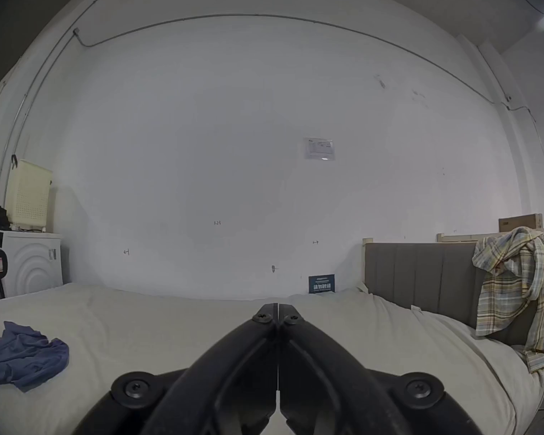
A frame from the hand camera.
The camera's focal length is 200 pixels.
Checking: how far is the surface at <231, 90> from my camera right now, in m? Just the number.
1.33
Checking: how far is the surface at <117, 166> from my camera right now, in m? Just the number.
1.18
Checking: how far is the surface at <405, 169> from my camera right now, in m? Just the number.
1.40
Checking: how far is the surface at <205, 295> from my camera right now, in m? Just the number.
1.15
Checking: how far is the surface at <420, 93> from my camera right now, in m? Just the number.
1.54
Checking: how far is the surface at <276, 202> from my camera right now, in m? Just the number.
1.27
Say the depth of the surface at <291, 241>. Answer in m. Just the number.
1.25
